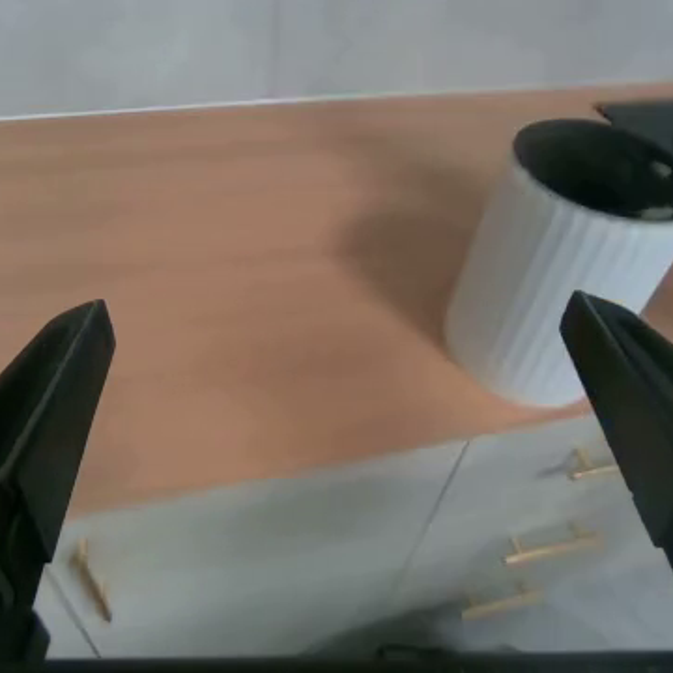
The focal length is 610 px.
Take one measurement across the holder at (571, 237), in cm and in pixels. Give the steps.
True size ~ 23.2 cm
Edge pixels: (480, 383), (635, 135)
Size in the image = sqrt((635 - 480)**2 + (383 - 135)**2) = 292 px
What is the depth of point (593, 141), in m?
0.467
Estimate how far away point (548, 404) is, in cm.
52.1
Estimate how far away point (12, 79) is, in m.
0.769
